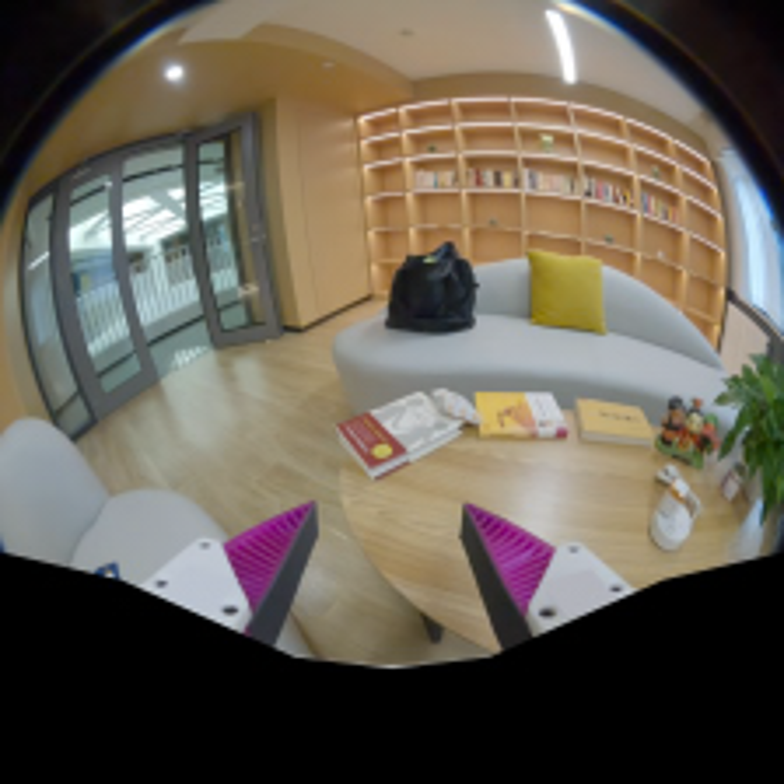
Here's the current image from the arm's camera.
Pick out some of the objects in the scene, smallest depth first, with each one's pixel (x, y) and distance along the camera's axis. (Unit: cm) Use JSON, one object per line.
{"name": "red and white book", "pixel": [386, 439], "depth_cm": 57.7}
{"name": "yellow book", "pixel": [596, 418], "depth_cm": 58.3}
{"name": "yellow book", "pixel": [502, 414], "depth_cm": 63.7}
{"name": "gray sofa", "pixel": [649, 355], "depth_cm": 98.4}
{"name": "black bag", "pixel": [435, 292], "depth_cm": 112.6}
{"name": "yellow pillow", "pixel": [565, 288], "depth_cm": 120.7}

